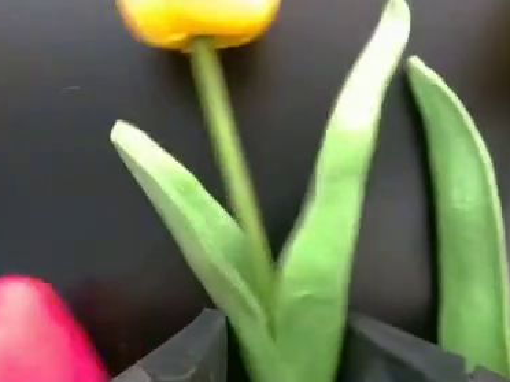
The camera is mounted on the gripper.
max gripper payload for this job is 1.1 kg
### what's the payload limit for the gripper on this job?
the payload limit is 1.1 kg.

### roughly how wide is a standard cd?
about 12 cm

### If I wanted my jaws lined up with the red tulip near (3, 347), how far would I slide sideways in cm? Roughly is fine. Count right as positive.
-6

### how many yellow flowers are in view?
just one

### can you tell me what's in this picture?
a blurry close-up of artificial-looking tulips with green leaves on a dark surface, with the gripper's dark fingers at the bottom edge.

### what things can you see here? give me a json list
["yellow flower", "green stem", "green leaves", "pink flower", "dark surface", "gripper fingers"]

